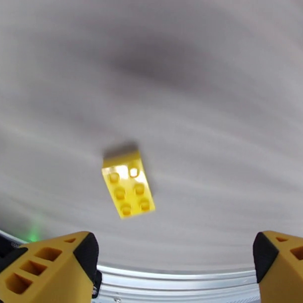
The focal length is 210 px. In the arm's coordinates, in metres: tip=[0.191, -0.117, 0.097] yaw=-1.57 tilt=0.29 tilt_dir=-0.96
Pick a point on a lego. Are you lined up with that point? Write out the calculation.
Lego: at (128, 184)
Going straight down, the gripper lands at: (148, 181)
Error right in the picture ~ -0.015 m
Error up in the picture ~ -0.001 m
Picture right, in the arm's axes = (cos(yaw), sin(yaw)) = (cos(-1.57), sin(-1.57)) = (0.001, -1.000)
Picture up, in the arm's axes = (-sin(yaw), cos(yaw)) = (1.000, 0.001)
Move = error right * picture right + error up * picture up = -0.015 * (0.001, -1.000) + (-0.001) * (1.000, 0.001) = (-0.001, 0.015) m
Goal = tip + move = (0.191, -0.117) + (-0.001, 0.015) = (0.190, -0.102) m
Distance to move = sqrt((-0.001)**2 + 0.015**2) = 0.015 m
Lined up (within 0.02 m)? 0.015 < 0.02, so yes
